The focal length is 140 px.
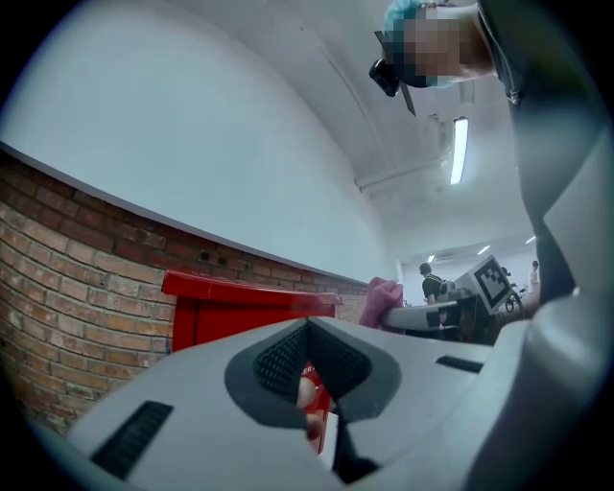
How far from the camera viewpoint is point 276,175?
0.67m

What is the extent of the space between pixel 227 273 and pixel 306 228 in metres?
0.46

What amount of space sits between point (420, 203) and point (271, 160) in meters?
3.11

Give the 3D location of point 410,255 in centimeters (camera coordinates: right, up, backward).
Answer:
(215.7, -20.4, -261.4)

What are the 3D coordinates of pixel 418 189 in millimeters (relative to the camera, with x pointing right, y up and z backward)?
(2012, 1005, -2100)

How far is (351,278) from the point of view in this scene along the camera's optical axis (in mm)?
1208

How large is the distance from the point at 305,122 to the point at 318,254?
1.12 meters

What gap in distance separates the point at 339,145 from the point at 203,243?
1933 millimetres

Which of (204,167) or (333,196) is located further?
(333,196)

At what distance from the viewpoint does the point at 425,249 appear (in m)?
2.40

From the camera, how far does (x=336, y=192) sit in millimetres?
1230

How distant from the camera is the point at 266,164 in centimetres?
62.4

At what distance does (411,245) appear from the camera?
8.521 ft

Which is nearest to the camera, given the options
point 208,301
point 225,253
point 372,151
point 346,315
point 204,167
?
point 208,301

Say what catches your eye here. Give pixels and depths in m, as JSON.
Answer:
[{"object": "red box", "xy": [230, 312], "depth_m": 0.162}]

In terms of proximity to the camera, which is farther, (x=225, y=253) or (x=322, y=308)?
(x=225, y=253)

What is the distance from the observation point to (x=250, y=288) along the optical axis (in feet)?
0.60

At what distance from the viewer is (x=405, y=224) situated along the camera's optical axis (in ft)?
8.91
